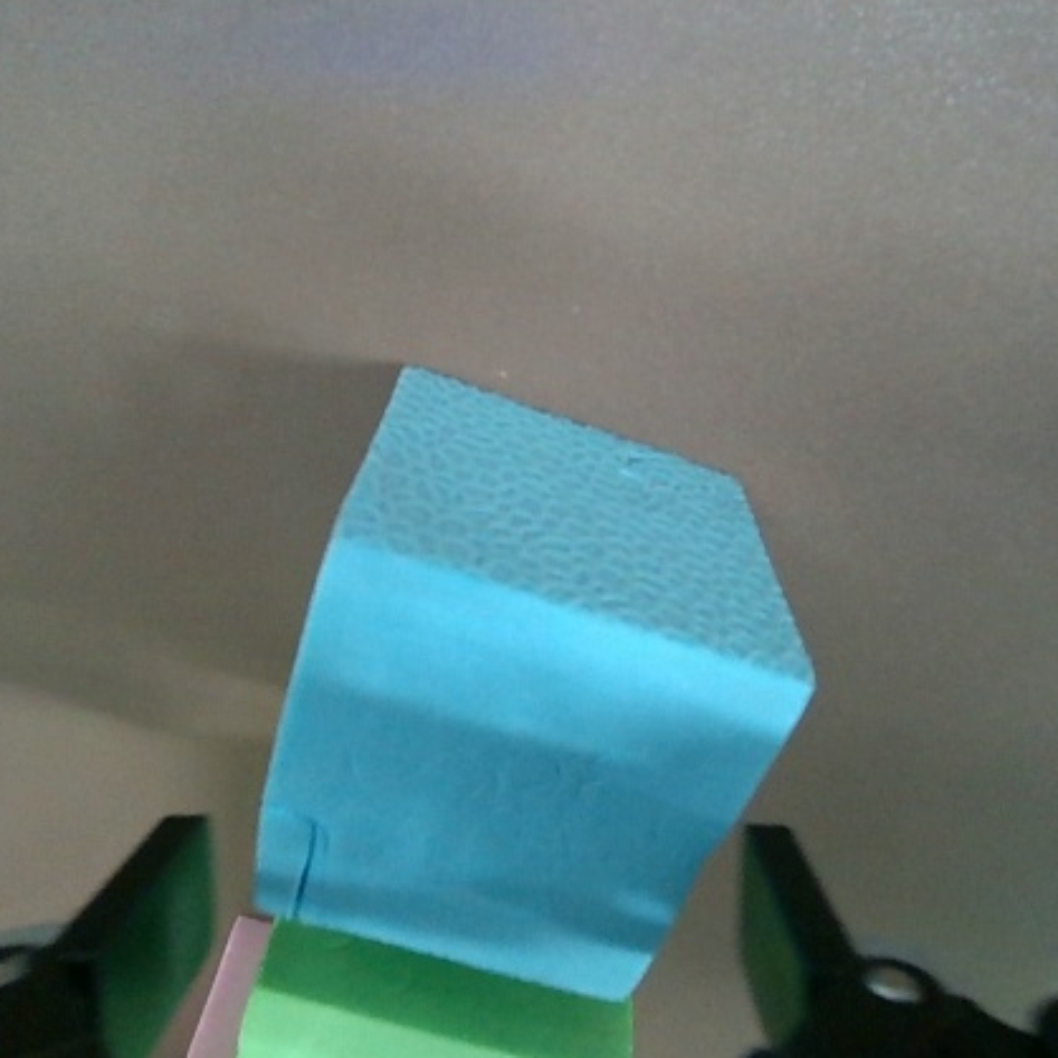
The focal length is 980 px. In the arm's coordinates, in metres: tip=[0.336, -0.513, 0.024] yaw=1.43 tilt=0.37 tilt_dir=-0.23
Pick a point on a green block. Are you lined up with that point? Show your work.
Green block: pixel (446, 1044)
Spot straight below the gripper: (477, 880)
Offset right in the image ≈ -0.003 m
Offset up in the image ≈ -0.003 m
Image right, in the arm's axes = (cos(yaw), sin(yaw)) = (cos(1.43), sin(1.43)) = (0.140, 0.990)
Image up, in the arm's axes = (-sin(yaw), cos(yaw)) = (-0.990, 0.140)
Move = offset right * image right + offset up * image up = -0.003 * (0.140, 0.990) + (-0.003) * (-0.990, 0.140) = (0.003, -0.003) m
Goal = tip + move = (0.336, -0.513) + (0.003, -0.003) = (0.339, -0.516) m
Length of the move = sqrt(0.003^2 + (-0.003)^2) = 0.004 m
Lined up (within 0.02 m)? 0.004 < 0.02, so yes
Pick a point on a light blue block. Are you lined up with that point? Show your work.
Light blue block: pixel (532, 699)
Spot straight below the gripper: (477, 880)
Offset right in the image ≈ 0.012 m
Offset up in the image ≈ 0.059 m
Image right, in the arm's axes = (cos(yaw), sin(yaw)) = (cos(1.43), sin(1.43)) = (0.140, 0.990)
Image up, in the arm's axes = (-sin(yaw), cos(yaw)) = (-0.990, 0.140)
Move = offset right * image right + offset up * image up = 0.012 * (0.140, 0.990) + 0.059 * (-0.990, 0.140) = (-0.057, 0.020) m
Goal = tip + move = (0.336, -0.513) + (-0.057, 0.020) = (0.279, -0.493) m
Length of the move = sqrt((-0.057)^2 + 0.020^2) = 0.060 m
Lined up (within 0.02 m)? 0.060 >= 0.02, so no
